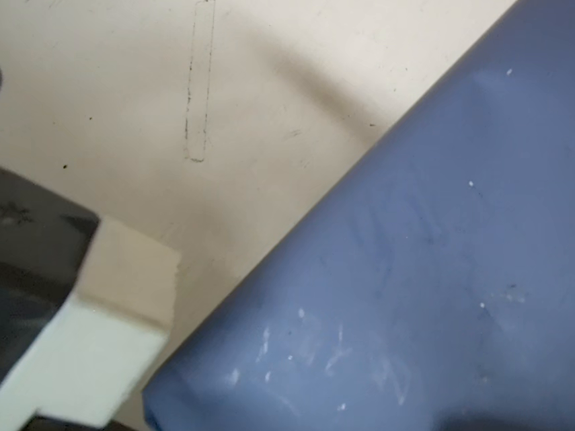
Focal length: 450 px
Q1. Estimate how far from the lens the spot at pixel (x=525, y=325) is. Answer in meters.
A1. Approx. 0.088 m.

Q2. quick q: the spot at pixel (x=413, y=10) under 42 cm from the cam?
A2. Yep.

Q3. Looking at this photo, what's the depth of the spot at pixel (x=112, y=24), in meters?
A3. Approx. 0.303 m.

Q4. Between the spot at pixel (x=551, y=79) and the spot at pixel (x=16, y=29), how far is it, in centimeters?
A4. Approx. 33.9 cm.

